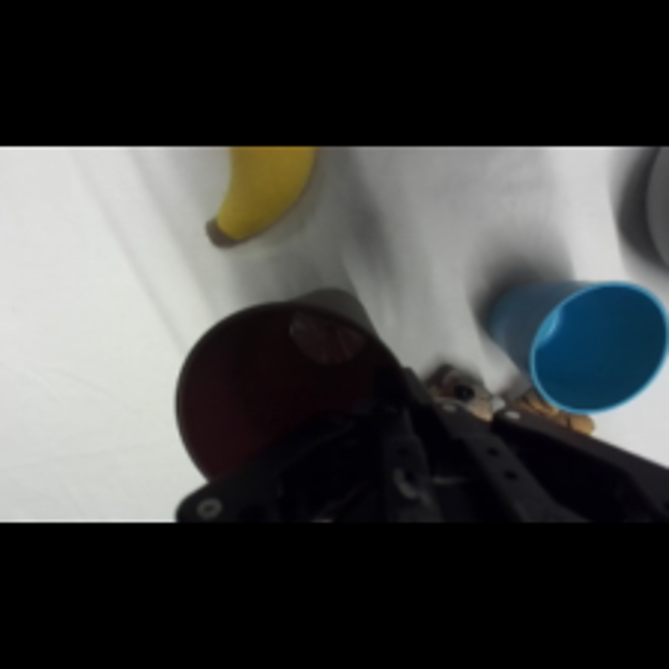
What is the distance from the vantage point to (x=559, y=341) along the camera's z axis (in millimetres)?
280

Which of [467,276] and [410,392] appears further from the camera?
[467,276]

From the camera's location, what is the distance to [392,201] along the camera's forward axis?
259 mm

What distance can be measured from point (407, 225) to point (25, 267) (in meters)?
0.28

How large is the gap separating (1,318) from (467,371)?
0.37m

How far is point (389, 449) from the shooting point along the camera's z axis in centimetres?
9.0

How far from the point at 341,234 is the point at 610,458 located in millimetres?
213

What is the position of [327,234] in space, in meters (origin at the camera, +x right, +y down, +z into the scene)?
(-0.006, -0.077, 0.265)

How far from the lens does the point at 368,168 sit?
253 mm

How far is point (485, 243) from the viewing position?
26.8 centimetres

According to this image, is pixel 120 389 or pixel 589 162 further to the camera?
pixel 120 389

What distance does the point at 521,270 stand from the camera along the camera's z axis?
274 millimetres

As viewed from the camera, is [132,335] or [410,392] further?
[132,335]

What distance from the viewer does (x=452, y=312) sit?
28.2cm

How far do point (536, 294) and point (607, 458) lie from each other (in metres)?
0.17

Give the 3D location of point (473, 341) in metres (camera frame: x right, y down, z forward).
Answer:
(0.110, 0.002, 0.289)

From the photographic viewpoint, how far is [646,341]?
0.720ft

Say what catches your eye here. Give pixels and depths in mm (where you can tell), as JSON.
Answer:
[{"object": "banana", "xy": [261, 189], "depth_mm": 224}, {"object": "brown cup", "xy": [276, 392]}, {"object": "bright blue cup", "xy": [598, 347], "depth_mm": 251}]
